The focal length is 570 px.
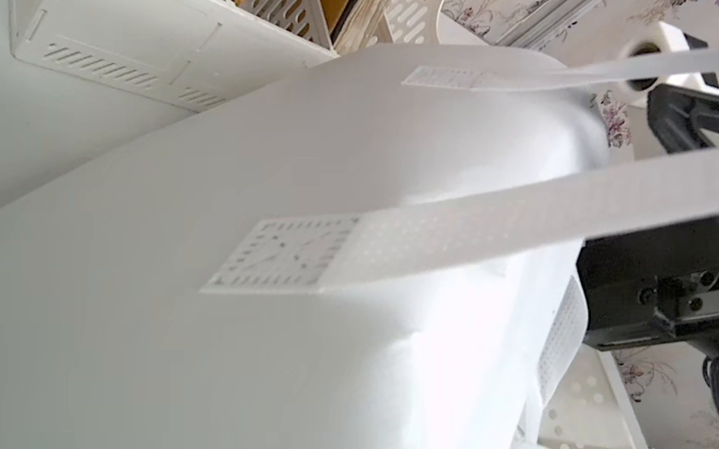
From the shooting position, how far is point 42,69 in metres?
0.348

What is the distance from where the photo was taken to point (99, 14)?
12.80 inches

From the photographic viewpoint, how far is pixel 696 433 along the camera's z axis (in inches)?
29.78

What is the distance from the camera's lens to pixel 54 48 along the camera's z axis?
33.8cm

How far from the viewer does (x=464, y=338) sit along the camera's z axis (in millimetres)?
109

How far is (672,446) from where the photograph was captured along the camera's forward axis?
776 millimetres

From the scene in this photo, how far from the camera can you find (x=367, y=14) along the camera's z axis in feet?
1.255

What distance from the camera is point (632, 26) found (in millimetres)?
877

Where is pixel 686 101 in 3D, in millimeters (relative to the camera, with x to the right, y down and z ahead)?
(139, -49, 231)

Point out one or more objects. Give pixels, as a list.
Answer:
- strap handle [498,227]
